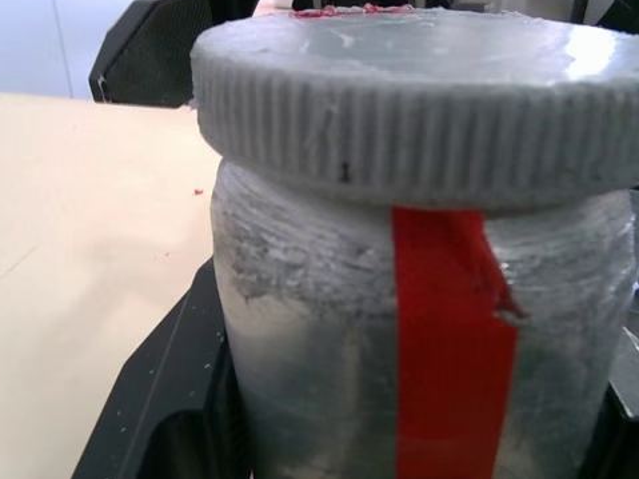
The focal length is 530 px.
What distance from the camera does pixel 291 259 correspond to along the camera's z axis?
0.057 metres

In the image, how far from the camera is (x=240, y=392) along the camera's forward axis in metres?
0.065

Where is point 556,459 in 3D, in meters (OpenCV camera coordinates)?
(0.027, 0.025, 0.060)

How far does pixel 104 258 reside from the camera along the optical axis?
38.0cm

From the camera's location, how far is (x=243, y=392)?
0.065m

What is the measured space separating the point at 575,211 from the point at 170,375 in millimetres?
50

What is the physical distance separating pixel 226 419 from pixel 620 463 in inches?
1.83

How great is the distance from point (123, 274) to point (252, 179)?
1.090 ft

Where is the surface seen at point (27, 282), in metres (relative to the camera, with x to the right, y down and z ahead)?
(-0.192, 0.028, 0.352)

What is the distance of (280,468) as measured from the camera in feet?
0.212

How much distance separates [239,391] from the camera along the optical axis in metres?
0.066

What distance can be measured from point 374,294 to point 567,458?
31 mm

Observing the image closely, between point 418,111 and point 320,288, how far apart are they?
0.82 inches

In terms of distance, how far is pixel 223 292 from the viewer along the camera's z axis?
0.205 ft

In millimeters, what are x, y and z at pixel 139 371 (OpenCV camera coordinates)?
(-22, 16, 64)

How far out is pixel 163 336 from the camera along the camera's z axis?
0.226 ft

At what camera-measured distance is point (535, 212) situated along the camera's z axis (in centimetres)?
5.6
